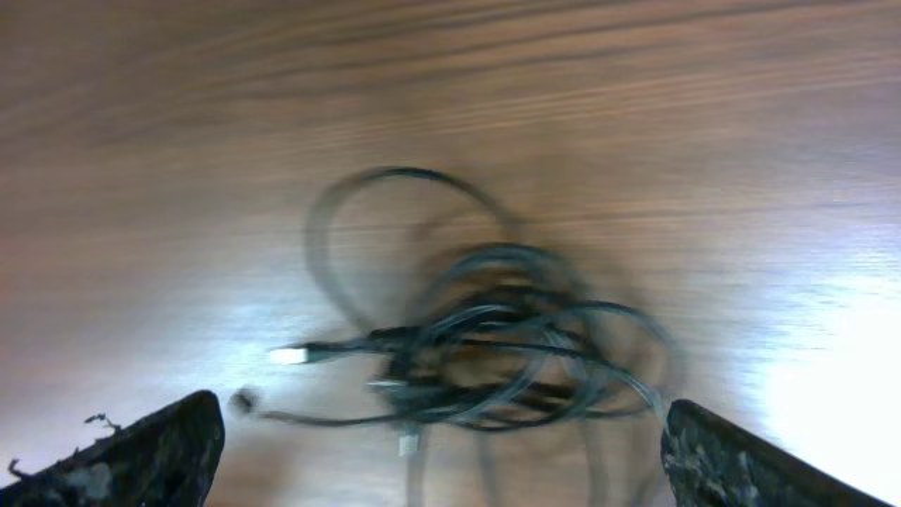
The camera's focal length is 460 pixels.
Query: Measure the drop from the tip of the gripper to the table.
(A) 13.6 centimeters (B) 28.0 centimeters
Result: A
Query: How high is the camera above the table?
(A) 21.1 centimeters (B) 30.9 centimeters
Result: A
